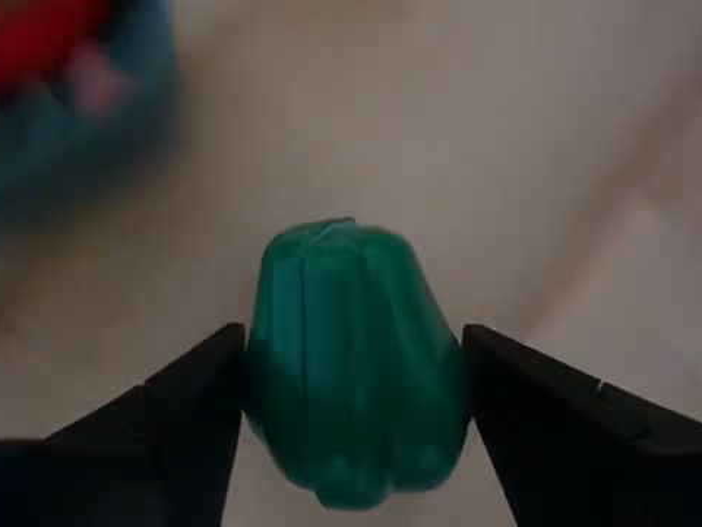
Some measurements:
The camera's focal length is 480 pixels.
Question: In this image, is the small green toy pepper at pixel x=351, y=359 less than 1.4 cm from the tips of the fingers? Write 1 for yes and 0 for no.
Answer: 0

